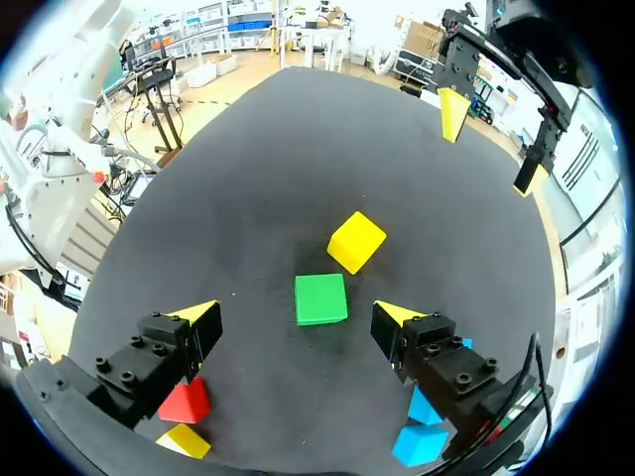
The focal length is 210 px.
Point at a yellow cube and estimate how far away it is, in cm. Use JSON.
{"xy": [356, 242], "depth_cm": 14.0}
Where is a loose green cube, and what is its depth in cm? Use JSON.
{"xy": [321, 298], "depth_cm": 12.0}
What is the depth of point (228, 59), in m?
2.086
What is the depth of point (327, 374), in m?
0.120
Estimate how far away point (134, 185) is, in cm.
71.1
